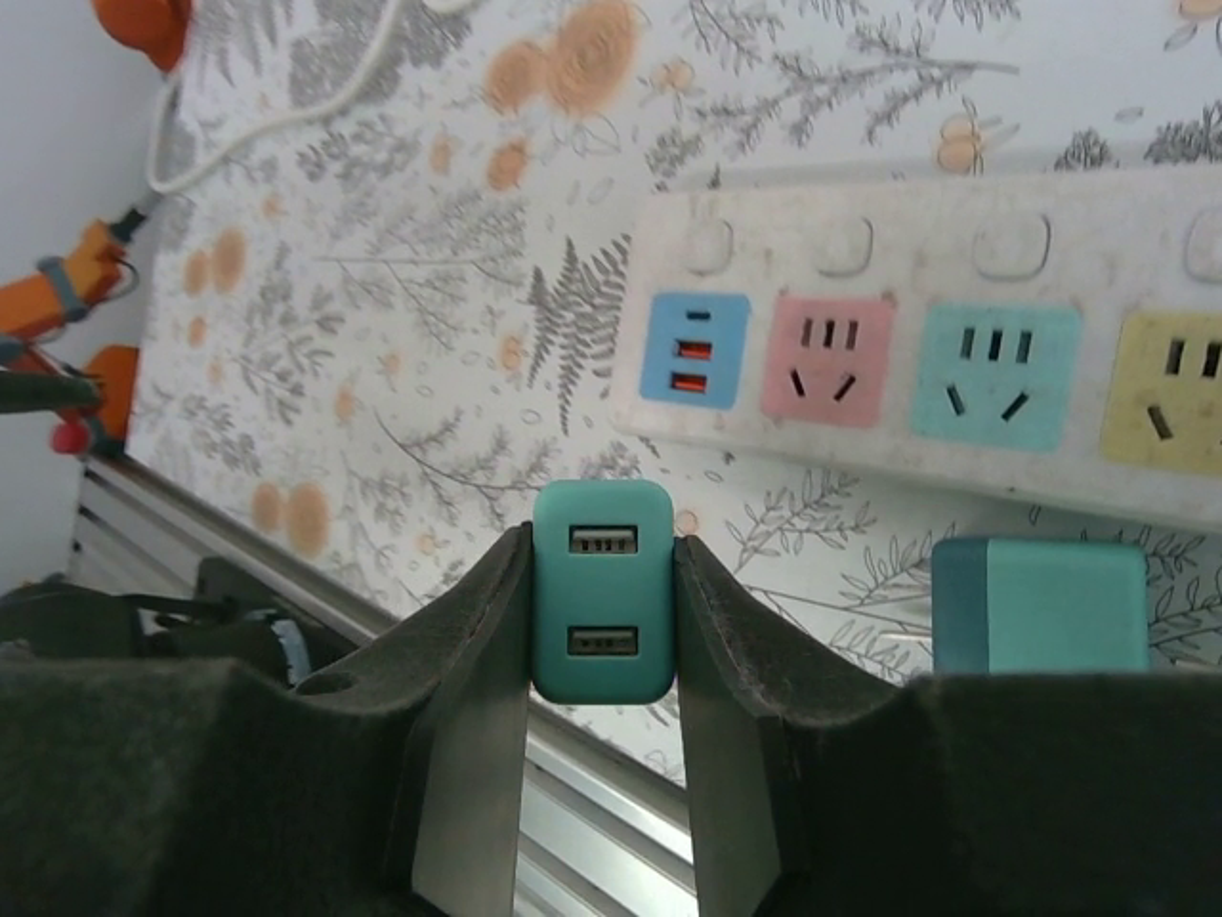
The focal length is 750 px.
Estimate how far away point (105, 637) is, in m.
0.309
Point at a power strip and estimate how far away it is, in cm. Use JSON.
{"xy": [995, 335], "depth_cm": 18.0}
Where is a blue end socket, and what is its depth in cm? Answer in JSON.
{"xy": [697, 329], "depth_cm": 22.8}
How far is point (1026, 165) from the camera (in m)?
0.204
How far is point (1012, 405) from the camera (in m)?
0.177
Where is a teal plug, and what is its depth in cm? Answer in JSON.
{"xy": [604, 539], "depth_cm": 13.5}
